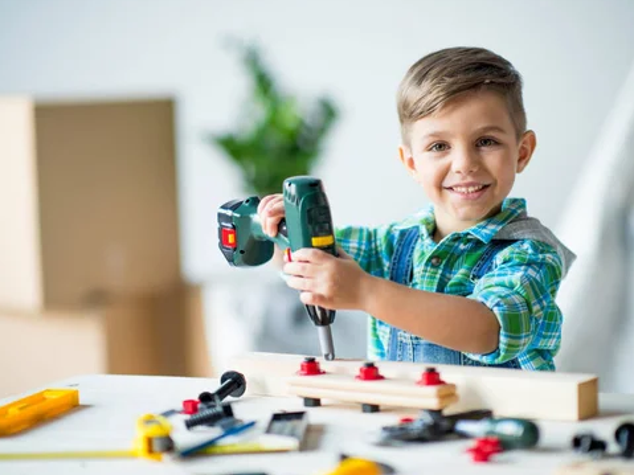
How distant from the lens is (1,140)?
289 cm

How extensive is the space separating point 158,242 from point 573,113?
1352mm

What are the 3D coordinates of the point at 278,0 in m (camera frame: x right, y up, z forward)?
(-0.13, 0.78, 3.40)

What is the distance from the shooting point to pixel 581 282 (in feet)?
8.38

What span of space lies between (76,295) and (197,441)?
6.43 ft

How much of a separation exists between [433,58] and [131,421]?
671mm

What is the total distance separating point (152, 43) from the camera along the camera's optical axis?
3605 mm

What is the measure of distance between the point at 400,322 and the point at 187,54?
2.52 metres

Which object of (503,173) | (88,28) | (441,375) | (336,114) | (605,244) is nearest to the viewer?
(441,375)

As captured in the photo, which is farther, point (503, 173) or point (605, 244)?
point (605, 244)

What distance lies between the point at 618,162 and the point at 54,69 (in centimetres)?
211

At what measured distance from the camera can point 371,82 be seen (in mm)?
3256

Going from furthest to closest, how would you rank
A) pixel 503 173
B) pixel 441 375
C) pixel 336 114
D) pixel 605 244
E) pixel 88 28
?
1. pixel 88 28
2. pixel 336 114
3. pixel 605 244
4. pixel 503 173
5. pixel 441 375

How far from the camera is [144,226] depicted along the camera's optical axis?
3250mm

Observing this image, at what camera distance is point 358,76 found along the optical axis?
327 cm

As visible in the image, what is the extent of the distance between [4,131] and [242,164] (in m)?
0.69

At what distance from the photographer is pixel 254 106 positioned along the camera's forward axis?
3163 mm

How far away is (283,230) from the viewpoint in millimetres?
1372

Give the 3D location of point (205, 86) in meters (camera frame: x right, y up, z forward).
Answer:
(-0.38, 0.52, 3.55)

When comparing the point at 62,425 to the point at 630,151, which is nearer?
the point at 62,425

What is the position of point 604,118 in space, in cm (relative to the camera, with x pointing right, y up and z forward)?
(81, 34, 289)

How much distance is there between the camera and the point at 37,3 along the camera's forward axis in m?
3.72

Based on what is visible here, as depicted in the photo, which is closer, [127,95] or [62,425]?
[62,425]
